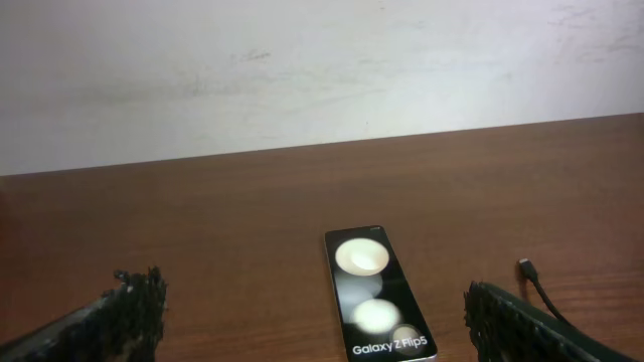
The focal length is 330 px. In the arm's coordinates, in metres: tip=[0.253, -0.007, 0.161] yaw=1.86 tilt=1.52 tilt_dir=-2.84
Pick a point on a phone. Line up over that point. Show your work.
Phone: at (385, 331)
Where the gripper would land: below the picture
Offset right in the picture ≈ 0.039 m
Offset up in the picture ≈ 0.110 m
Picture right, in the arm's axes = (cos(yaw), sin(yaw)) = (cos(1.86), sin(1.86)) = (-0.285, 0.958)
Picture up, in the arm's axes = (-sin(yaw), cos(yaw)) = (-0.958, -0.285)
Move = offset right × picture right + offset up × picture up = 0.039 × (-0.285, 0.958) + 0.110 × (-0.958, -0.285) = (-0.116, 0.006) m
Target = tip + move = (0.253, -0.007) + (-0.116, 0.006) = (0.137, -0.001) m
Distance to move = √((-0.116)² + 0.006²) = 0.116 m
Already lined up (within 0.02 m)? 0.116 ≥ 0.02, so no
